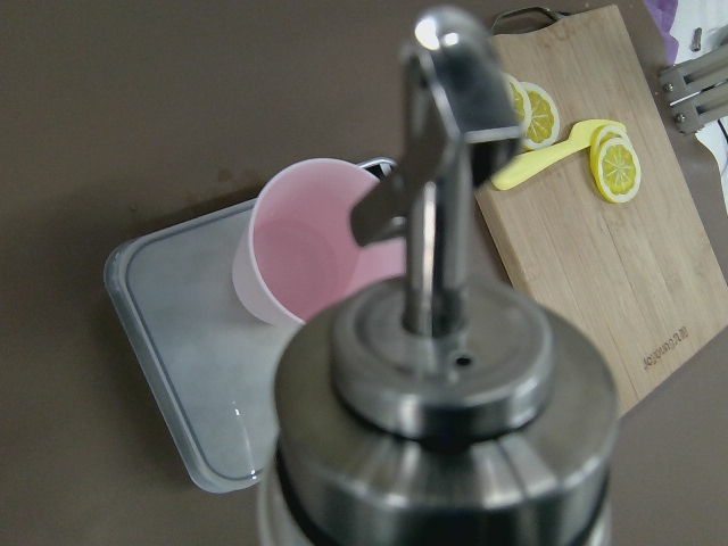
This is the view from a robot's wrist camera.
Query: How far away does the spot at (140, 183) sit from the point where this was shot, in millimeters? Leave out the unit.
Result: 310
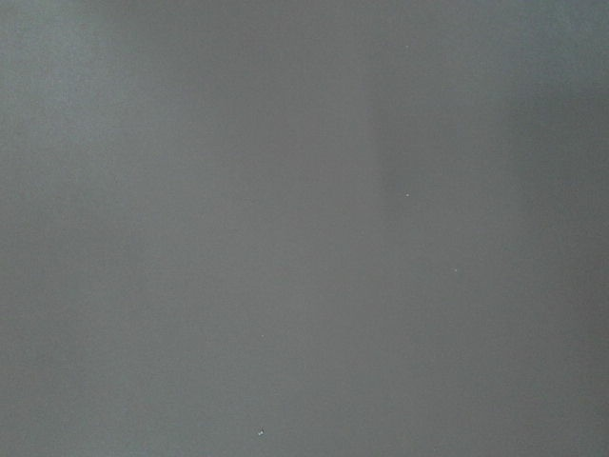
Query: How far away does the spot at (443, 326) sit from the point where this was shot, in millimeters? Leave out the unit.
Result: 312
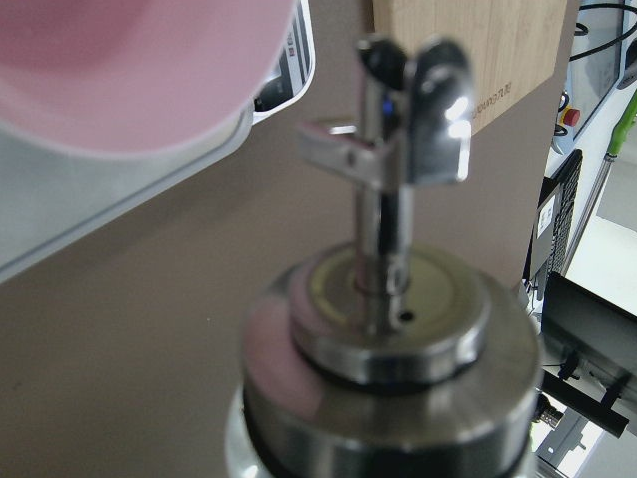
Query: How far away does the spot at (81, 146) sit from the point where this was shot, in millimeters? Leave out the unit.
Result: 86
